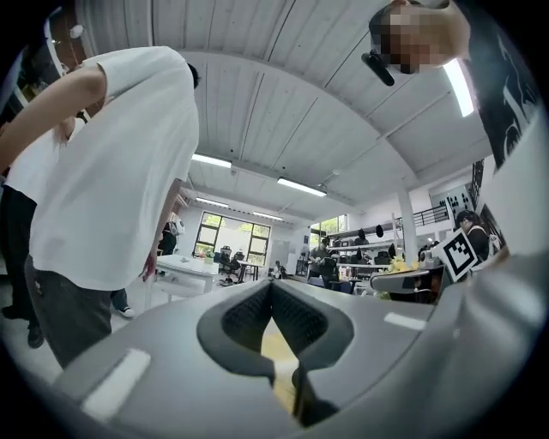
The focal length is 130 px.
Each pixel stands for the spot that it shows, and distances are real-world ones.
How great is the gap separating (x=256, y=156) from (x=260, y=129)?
2.380 feet

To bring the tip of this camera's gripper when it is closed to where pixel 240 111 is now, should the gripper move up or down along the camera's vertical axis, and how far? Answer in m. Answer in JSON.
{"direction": "up", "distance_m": 1.715}

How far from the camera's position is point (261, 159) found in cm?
272.8

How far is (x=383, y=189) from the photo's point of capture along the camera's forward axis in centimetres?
278.2

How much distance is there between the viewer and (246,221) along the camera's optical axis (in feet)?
17.71

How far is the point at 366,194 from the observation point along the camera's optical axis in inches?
126.31

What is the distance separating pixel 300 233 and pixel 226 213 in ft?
10.79

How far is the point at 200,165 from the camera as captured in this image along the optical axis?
312.3 centimetres

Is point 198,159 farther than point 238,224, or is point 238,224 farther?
point 238,224

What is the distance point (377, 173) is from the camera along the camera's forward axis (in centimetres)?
236.7

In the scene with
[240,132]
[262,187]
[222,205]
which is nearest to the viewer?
[240,132]

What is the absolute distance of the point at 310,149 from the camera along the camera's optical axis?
2.23 metres

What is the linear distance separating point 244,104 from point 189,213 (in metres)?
4.97

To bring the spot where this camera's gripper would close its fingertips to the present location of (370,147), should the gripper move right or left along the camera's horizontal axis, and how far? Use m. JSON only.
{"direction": "right", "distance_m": 1.745}

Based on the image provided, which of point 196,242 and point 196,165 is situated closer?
point 196,165

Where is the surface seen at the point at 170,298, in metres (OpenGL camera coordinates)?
(-1.380, -1.108, -1.310)

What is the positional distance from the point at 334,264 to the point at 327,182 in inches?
79.44

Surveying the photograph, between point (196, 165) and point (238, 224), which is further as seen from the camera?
point (238, 224)

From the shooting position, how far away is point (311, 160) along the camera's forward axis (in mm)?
2517

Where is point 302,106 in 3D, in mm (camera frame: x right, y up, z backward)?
(429, 1573, -1479)

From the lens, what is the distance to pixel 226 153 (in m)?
2.65

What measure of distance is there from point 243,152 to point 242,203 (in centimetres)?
246.5

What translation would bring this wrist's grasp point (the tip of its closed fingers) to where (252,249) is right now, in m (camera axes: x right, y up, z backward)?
(-0.804, -1.281, -5.049)

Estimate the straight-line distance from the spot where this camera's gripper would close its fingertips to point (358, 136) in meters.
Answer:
2.55

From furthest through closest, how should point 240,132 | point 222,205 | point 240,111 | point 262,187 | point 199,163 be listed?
point 222,205 > point 262,187 > point 199,163 > point 240,132 > point 240,111

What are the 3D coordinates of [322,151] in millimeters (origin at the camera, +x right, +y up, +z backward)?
(968, 1260, -2213)

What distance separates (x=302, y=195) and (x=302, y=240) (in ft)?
7.80
